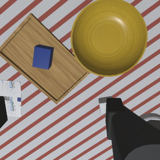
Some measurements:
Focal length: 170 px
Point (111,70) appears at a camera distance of 34 centimeters.
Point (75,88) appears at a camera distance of 38 centimeters.
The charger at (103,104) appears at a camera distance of 36 centimeters.
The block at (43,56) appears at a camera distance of 33 centimeters.
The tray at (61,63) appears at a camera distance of 36 centimeters.
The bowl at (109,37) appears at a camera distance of 34 centimeters.
